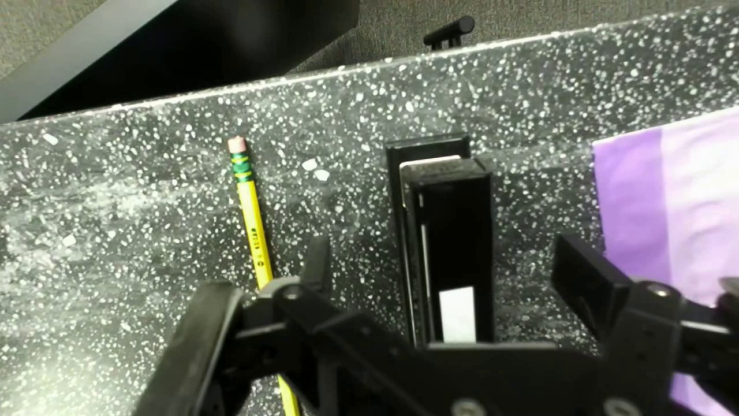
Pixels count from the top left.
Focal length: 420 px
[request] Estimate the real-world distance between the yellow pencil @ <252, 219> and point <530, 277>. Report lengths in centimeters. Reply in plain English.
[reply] The distance from the yellow pencil @ <252, 219> to point <530, 277> is 13.7 cm.
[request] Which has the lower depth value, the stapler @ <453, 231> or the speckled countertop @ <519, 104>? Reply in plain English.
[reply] Of the stapler @ <453, 231> and the speckled countertop @ <519, 104>, the camera is closer to the stapler.
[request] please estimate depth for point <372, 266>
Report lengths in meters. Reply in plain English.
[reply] Seen from the camera, point <372, 266> lies at a depth of 0.207 m.
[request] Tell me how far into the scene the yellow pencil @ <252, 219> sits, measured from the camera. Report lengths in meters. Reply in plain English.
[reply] From the lens, the yellow pencil @ <252, 219> is about 0.194 m away.
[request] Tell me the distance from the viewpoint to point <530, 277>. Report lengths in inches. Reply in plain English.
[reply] The z-distance from the camera to point <530, 277> is 8.2 in.
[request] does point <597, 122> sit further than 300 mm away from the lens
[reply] nope
